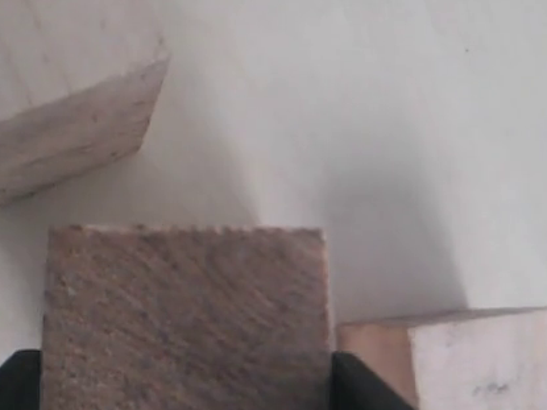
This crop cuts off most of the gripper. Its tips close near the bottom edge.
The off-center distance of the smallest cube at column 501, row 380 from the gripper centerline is 6 centimetres to the right.
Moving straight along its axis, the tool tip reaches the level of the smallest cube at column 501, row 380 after 1 centimetre.
